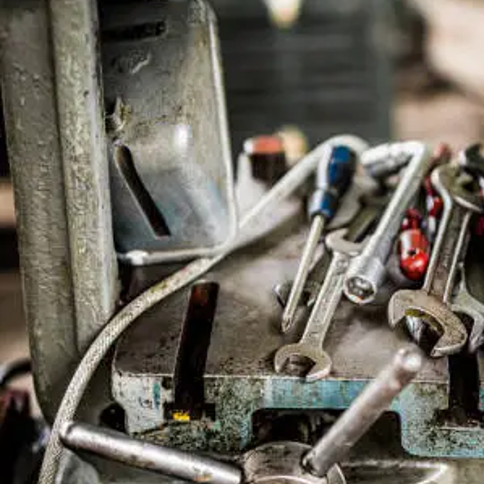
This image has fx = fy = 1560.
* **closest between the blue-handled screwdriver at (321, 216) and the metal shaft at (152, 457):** the metal shaft
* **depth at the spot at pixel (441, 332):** 4.0 ft
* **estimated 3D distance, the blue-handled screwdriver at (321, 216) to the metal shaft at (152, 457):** 1.2 ft
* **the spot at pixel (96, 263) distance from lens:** 3.9 ft
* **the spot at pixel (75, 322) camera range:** 4.0 ft
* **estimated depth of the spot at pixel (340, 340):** 4.1 ft
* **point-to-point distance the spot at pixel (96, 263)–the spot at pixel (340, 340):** 0.7 ft
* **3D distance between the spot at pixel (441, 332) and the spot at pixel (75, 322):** 0.9 ft
